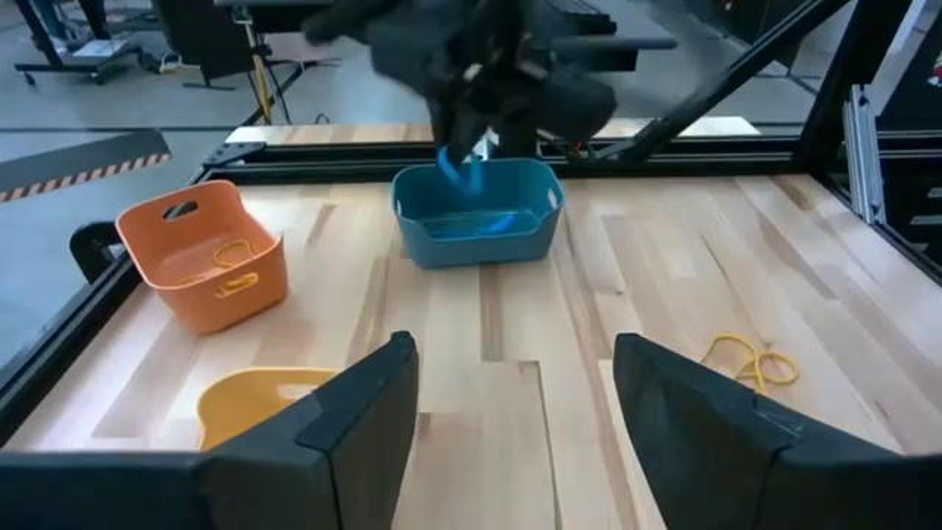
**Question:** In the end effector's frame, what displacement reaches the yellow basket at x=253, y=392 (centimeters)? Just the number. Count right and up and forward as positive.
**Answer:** [-14.4, -11.1, 14.6]

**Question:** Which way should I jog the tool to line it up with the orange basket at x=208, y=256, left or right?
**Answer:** left

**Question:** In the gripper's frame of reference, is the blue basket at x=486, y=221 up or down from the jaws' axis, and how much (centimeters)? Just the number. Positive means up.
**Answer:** -6.7

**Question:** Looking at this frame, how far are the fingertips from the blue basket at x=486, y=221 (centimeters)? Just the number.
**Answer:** 39.1

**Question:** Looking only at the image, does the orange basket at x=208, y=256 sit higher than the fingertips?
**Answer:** yes

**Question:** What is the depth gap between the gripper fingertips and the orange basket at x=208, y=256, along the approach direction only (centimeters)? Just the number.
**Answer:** 33.8

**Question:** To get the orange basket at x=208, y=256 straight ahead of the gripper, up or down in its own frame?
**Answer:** down

